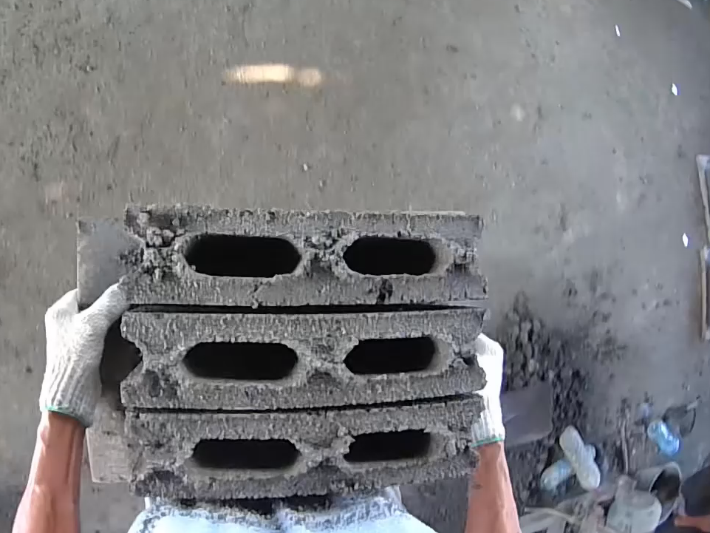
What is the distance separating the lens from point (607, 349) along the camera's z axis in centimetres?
169.1

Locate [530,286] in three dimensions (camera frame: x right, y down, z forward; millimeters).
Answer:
(638, 73, 1543)

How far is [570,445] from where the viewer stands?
1.520m

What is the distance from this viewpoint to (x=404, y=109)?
146.5 centimetres

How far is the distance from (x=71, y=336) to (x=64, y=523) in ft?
0.613

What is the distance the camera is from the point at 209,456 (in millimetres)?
362

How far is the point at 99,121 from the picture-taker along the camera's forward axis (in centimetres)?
120.7

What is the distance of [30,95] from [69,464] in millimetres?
1356

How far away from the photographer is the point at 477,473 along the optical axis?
46.5 cm

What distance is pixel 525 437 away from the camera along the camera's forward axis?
59.40 inches

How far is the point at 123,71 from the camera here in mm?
1224

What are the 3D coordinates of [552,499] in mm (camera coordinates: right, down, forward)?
(846, 898, 1517)

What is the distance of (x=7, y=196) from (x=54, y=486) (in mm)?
1200

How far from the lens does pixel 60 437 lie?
335 millimetres

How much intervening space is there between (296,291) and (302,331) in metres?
0.030

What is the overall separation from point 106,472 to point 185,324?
0.258m

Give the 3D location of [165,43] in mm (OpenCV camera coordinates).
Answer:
(-583, -738, 1262)

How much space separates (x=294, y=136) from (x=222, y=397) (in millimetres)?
1155
